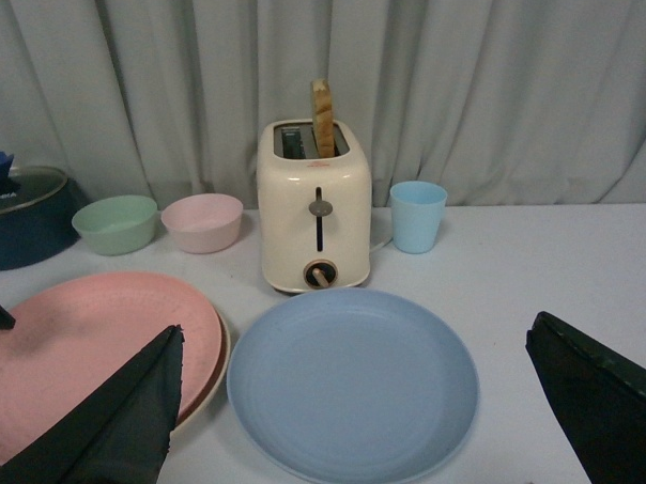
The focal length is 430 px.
* **the pink plate @ column 27, row 374 lateral position vs fingertips:** 27.7 cm left.
* **the light blue plate @ column 352, row 385 lateral position vs fingertips:** 3.7 cm right.
* **range to the light blue plate @ column 352, row 385:** 40.0 cm.
* **wrist image vertical delta from the gripper axis to the pink plate @ column 27, row 374:** 25.4 cm down.
* **vertical aim offset for the light blue plate @ column 352, row 385, gripper frame:** 25.5 cm down.
